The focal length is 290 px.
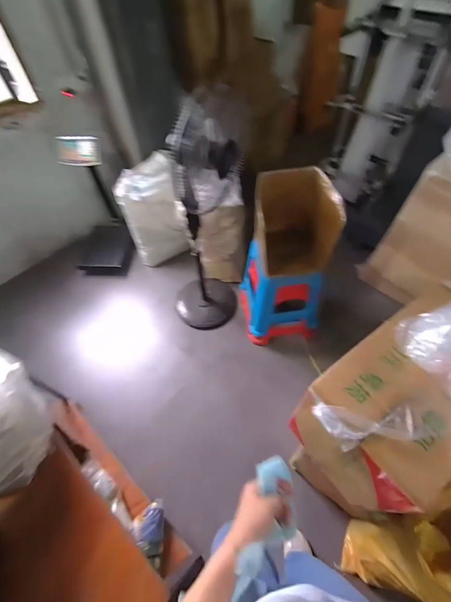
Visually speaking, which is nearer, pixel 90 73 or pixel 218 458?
pixel 90 73

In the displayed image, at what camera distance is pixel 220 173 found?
1062mm

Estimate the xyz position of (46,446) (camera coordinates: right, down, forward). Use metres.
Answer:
(-0.476, 0.388, 0.776)

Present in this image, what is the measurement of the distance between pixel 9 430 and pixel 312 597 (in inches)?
27.73

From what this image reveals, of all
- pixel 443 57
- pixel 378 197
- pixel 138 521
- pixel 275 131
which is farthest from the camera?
pixel 275 131

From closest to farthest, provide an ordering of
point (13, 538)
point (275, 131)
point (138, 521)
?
point (13, 538) < point (138, 521) < point (275, 131)

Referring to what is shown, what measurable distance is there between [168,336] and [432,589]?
1.90 m

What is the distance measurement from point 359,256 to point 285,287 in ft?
3.44

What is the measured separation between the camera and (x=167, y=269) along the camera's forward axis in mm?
2138

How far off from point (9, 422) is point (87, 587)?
0.40 meters

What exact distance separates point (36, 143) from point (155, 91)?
2.510ft

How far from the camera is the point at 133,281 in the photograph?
7.043 ft

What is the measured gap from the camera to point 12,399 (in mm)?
685

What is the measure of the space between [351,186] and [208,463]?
229.3 cm

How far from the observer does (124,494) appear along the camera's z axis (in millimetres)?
1160

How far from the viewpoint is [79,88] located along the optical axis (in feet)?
5.62

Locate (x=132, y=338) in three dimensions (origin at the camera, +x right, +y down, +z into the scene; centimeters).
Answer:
(-72.7, 29.3, 227.7)

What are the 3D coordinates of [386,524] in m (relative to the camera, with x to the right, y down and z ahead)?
(0.516, 0.713, 0.930)

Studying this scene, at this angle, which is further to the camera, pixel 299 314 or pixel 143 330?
pixel 143 330

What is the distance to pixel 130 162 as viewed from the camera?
194.0cm

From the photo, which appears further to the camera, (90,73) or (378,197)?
(378,197)

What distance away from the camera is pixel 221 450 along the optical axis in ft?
7.17

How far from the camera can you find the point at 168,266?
2120 millimetres
